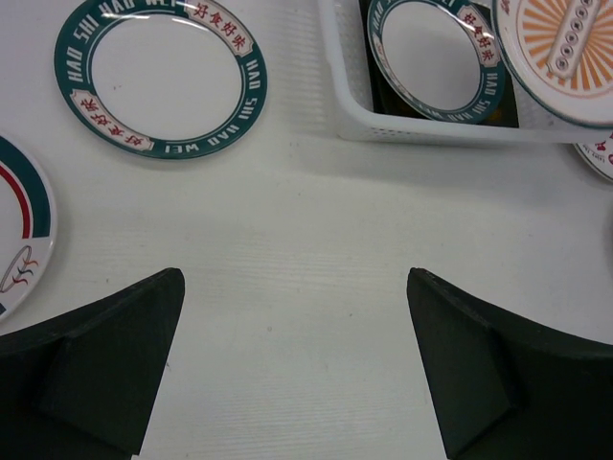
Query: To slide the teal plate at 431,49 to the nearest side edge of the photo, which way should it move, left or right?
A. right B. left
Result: A. right
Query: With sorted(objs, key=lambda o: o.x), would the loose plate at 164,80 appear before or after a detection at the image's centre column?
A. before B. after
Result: A. before
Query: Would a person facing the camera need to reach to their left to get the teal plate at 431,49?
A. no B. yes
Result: B. yes
